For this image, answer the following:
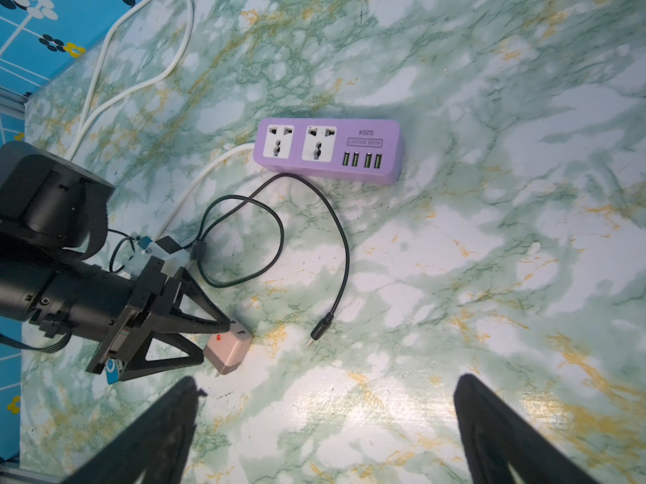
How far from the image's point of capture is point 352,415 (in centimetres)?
26.5

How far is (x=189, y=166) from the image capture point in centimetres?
37.4

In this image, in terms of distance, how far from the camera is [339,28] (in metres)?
0.298

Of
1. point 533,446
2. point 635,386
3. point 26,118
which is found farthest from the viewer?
point 26,118

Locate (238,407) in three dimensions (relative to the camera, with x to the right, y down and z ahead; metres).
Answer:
(-0.097, 0.179, 0.315)

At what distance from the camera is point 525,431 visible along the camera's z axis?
0.072 meters

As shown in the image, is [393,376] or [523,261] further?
[393,376]

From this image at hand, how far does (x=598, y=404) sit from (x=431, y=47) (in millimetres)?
305

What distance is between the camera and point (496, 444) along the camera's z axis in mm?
76

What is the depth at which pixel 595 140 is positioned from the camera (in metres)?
0.209

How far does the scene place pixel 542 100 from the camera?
0.732ft

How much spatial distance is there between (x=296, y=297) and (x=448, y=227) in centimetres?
16.5

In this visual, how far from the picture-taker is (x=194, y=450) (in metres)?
0.336

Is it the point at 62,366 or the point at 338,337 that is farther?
the point at 62,366

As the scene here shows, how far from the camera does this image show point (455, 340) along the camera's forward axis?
23.6 centimetres

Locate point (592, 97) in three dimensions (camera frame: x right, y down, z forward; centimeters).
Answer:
(21.0, -10.5, 21.1)

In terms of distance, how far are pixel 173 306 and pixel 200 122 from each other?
9.57 inches

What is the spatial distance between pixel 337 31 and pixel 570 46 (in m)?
0.213

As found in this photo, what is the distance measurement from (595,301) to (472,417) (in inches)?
7.67

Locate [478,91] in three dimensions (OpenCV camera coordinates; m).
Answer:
(0.138, -0.125, 0.241)

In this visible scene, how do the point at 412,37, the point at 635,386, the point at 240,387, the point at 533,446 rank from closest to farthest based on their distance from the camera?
the point at 533,446 → the point at 635,386 → the point at 412,37 → the point at 240,387

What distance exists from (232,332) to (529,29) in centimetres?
39.2

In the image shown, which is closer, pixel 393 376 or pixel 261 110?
pixel 393 376
